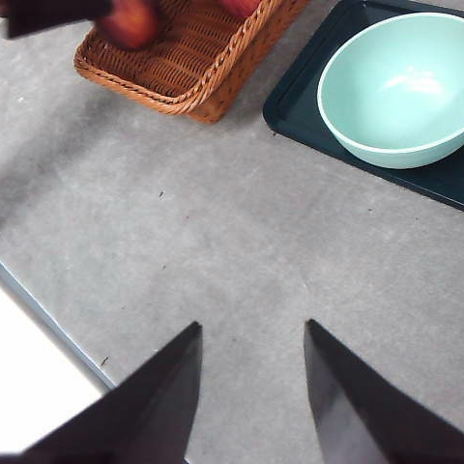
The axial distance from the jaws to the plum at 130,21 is 34.3 centimeters.
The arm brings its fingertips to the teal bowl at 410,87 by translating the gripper 12.8 centimeters to the right, 5.2 centimeters up and 26.8 centimeters forward.
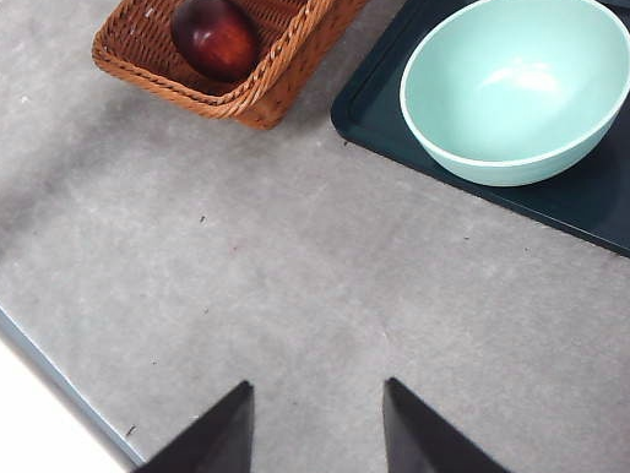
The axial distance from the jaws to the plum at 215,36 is 34.5 centimeters.
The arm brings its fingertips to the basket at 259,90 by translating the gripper 3.8 centimeters to the left, 4.8 centimeters up and 27.7 centimeters forward.
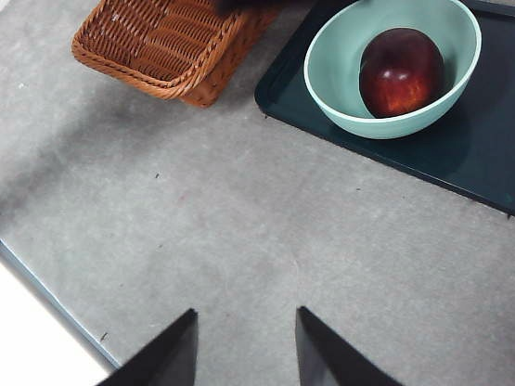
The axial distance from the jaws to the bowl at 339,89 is 25.2 centimeters.
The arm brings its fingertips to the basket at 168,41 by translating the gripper 8.6 centimeters to the left, 9.0 centimeters up and 41.3 centimeters forward.
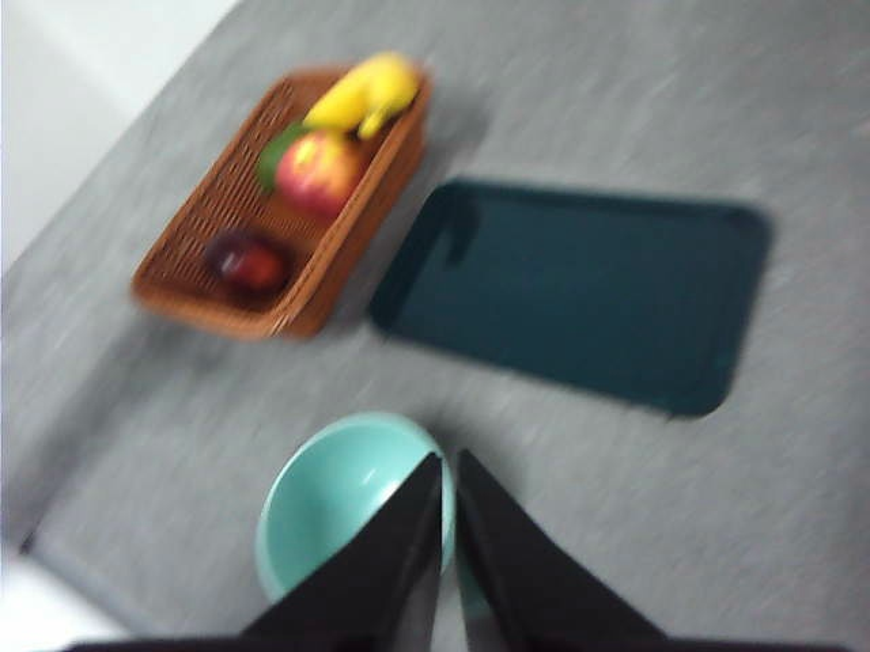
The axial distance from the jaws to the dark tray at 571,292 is 30.6 centimeters.
